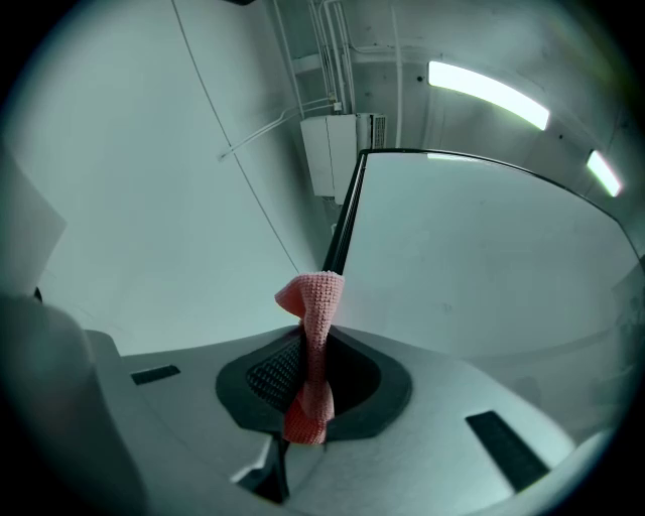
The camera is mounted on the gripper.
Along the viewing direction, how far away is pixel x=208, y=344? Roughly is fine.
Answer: 81 cm.
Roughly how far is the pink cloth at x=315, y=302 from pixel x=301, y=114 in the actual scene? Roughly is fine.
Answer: 183 cm.
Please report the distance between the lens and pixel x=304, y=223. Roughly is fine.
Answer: 209 cm.
